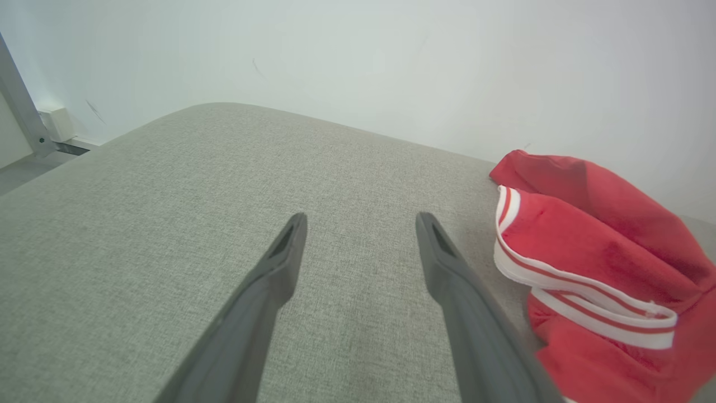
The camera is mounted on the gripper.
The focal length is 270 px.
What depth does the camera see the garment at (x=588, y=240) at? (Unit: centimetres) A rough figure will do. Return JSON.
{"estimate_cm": 17}

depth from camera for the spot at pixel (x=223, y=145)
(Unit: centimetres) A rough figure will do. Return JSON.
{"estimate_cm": 30}

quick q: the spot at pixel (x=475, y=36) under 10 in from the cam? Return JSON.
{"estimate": false}

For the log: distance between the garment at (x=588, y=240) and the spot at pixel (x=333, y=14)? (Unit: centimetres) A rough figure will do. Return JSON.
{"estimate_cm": 53}

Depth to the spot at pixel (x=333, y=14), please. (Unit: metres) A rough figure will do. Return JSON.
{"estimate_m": 0.48}

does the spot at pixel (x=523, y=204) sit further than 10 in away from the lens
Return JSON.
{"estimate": false}

